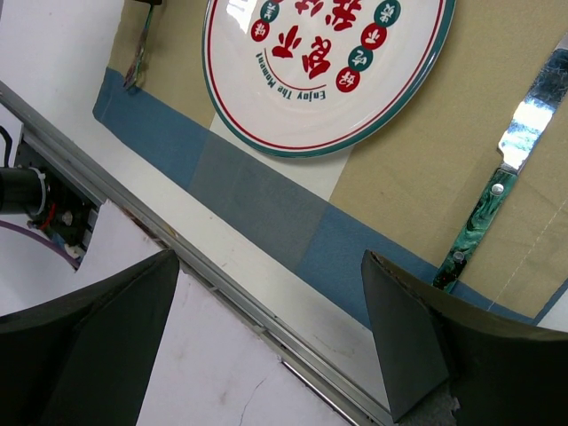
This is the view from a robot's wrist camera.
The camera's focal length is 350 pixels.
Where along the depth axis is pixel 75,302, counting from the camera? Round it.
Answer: 9 centimetres
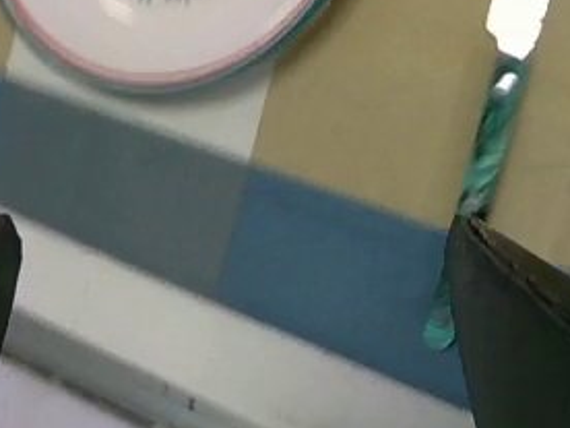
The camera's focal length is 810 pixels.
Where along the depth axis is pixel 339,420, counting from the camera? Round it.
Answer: 35 centimetres
